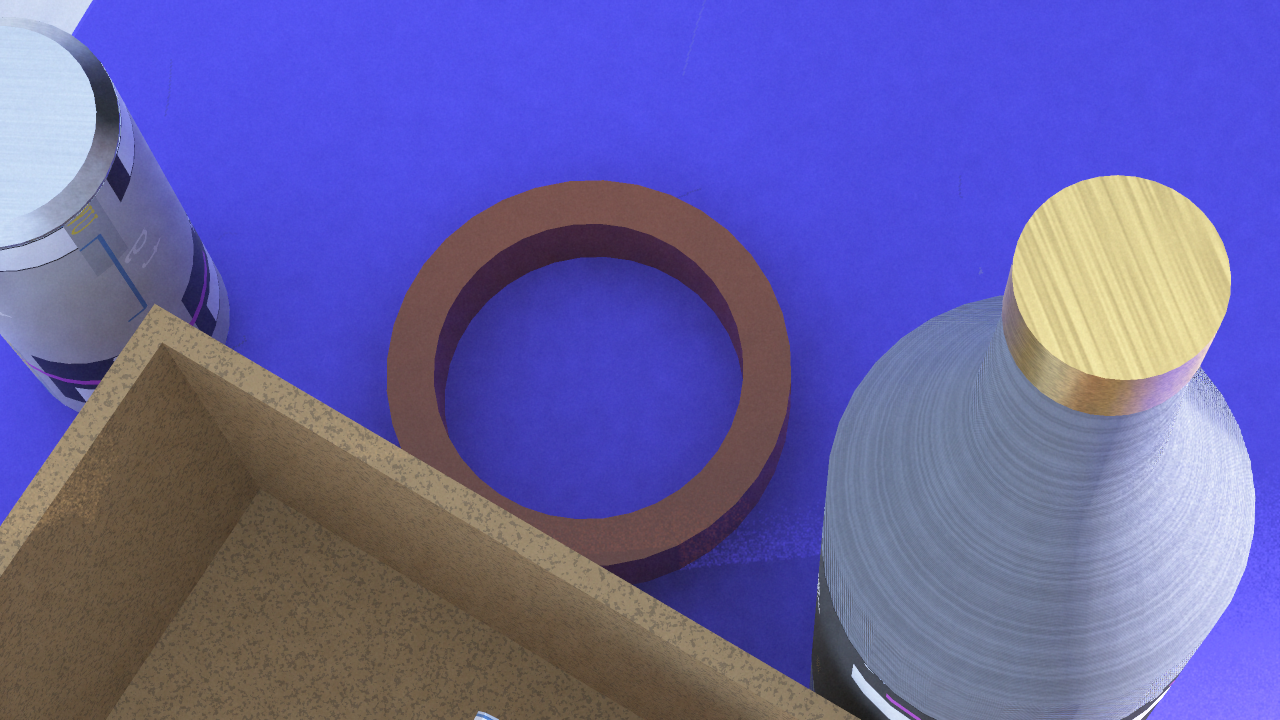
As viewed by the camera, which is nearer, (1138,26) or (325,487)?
(325,487)

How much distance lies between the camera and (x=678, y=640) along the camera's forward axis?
1.790 ft

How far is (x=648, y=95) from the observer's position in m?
0.713

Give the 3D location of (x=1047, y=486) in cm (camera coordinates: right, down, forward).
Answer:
(6.3, 2.0, 42.3)

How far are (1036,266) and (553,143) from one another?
34.6cm

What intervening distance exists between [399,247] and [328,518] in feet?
0.267

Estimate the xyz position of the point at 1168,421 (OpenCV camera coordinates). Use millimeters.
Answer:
(79, 9, 406)

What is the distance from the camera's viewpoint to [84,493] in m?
0.574

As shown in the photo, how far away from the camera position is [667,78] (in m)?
0.714

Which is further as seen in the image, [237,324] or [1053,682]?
[237,324]

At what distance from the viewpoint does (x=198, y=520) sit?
0.650m

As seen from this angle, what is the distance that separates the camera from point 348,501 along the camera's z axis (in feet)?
2.028

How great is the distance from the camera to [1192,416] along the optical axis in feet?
1.469

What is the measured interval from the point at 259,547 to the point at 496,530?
13.9 cm

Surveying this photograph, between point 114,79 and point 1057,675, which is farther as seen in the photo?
point 114,79

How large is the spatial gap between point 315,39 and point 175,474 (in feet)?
0.501

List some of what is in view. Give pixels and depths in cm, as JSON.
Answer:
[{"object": "bottle", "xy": [1042, 481], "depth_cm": 42.2}]

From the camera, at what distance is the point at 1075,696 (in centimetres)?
47.0
